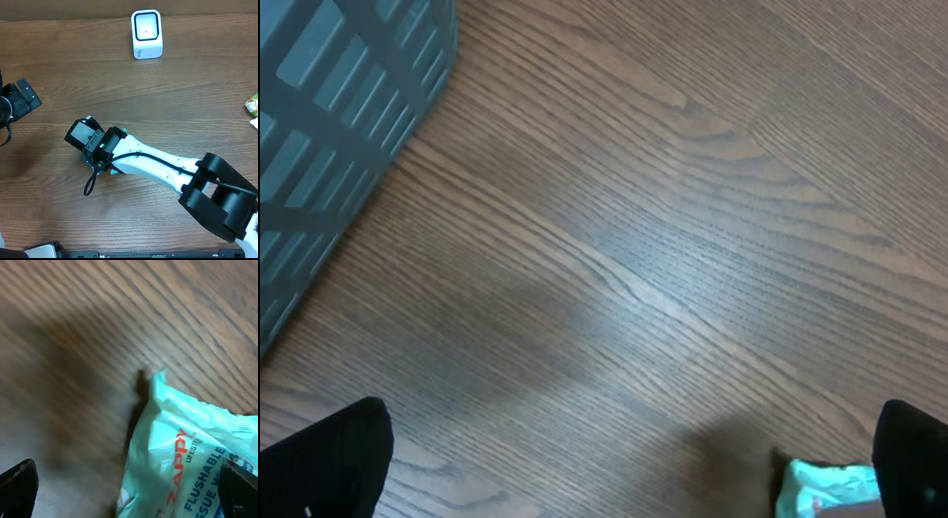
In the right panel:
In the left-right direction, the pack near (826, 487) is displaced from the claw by 141 mm to the right.
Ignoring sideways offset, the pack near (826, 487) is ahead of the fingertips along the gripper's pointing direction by 152 mm.
